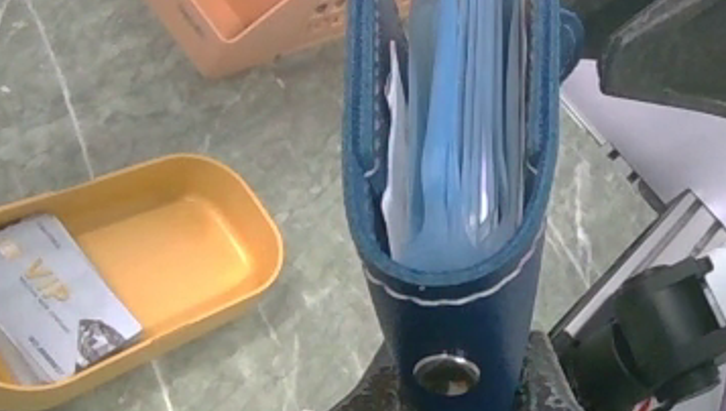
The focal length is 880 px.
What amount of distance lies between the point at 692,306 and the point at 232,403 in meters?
0.293

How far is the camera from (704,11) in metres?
0.173

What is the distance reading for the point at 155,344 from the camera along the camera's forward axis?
505 millimetres

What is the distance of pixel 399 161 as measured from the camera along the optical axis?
9.5 cm

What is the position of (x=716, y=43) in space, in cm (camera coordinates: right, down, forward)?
(7.5, -3.4, 17.7)

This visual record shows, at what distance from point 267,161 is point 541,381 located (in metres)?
0.544

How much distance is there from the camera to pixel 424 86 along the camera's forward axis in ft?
0.324

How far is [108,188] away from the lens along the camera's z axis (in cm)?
54.5

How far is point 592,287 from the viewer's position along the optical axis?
0.725 meters

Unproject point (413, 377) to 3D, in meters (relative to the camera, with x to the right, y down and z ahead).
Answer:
(0.006, 0.019, 0.099)

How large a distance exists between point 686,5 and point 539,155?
9.8 centimetres

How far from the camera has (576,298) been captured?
0.713 meters

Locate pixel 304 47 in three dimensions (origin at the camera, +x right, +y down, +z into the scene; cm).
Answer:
(-4.2, -12.3, 71.3)

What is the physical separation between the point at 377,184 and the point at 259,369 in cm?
48.1

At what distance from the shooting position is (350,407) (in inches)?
4.06

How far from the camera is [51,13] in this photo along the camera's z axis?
2.076ft

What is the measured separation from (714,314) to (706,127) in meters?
0.331

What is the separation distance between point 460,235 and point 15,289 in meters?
0.443
